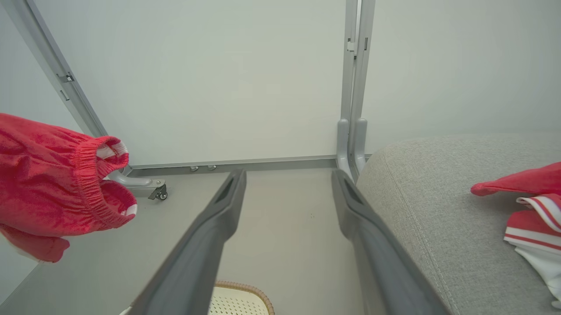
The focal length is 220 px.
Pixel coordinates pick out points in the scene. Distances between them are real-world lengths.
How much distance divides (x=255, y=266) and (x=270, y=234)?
11.0 cm

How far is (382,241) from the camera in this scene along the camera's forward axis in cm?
6.9

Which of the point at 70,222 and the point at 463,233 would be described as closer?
the point at 70,222

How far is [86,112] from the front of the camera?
780 mm

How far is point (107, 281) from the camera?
621 mm

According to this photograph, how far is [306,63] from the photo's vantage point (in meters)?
0.683

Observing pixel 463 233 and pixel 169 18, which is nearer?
pixel 463 233

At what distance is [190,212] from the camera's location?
803 mm

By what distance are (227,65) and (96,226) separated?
0.608 meters

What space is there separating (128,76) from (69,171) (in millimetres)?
694

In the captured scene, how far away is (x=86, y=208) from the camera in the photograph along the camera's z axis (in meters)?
0.211

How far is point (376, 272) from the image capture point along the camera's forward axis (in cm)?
6.1

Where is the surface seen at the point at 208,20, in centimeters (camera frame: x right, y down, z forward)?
(-21.1, -40.6, 63.0)

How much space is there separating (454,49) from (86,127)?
48.89 inches

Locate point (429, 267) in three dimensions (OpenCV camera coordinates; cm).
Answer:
(17.9, 13.2, 25.2)

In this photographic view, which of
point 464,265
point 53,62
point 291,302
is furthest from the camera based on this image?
point 53,62

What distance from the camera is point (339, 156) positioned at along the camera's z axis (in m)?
0.843

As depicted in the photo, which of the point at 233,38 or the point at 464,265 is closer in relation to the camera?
the point at 464,265

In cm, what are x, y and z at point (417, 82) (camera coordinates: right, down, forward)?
(44.4, -24.1, 68.8)

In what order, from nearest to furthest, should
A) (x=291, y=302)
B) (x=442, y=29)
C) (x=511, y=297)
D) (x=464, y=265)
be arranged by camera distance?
(x=511, y=297)
(x=464, y=265)
(x=291, y=302)
(x=442, y=29)

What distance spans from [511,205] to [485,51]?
61.7 cm

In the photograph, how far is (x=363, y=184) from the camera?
18.14 inches

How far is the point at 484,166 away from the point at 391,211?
0.162m
